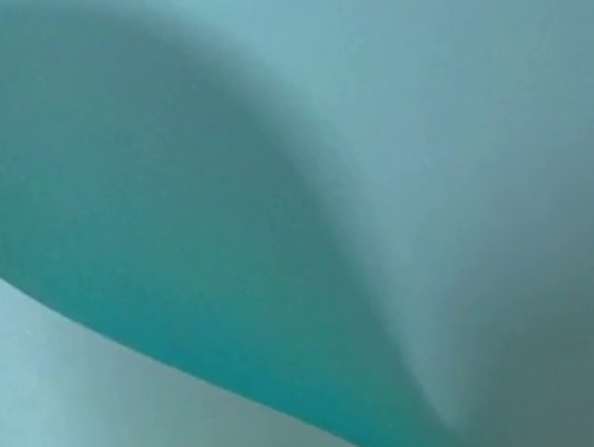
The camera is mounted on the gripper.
Prompt: camera to the spot at pixel x=82, y=333 distance pls
(in inches)
Response: 4.2 in

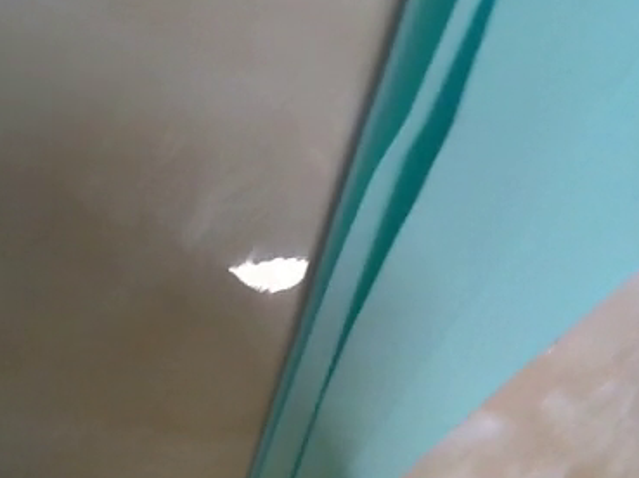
Prompt: camera to the spot at pixel x=591, y=206 distance pls
(in inches)
Response: 3.9 in

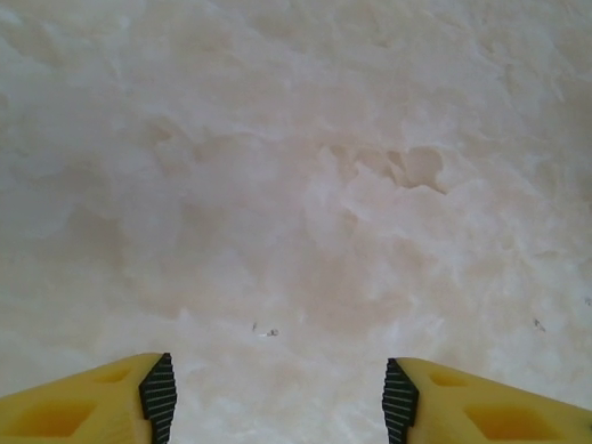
Prompt: camera to the spot at pixel x=542, y=291 distance pls
(in inches)
Response: 11.6 in

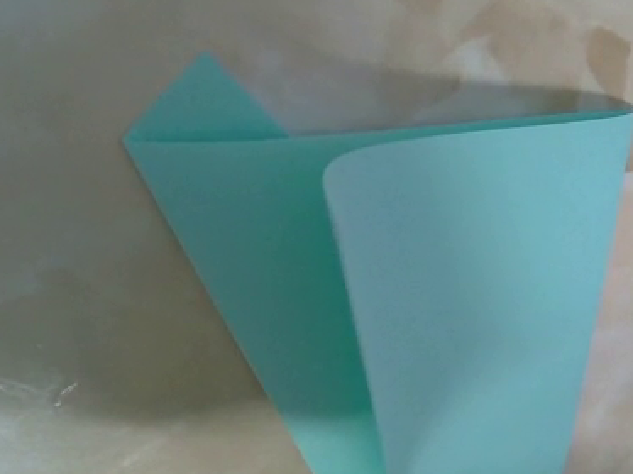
Prompt: camera to the spot at pixel x=517, y=429 distance pls
(in inches)
Response: 5.1 in

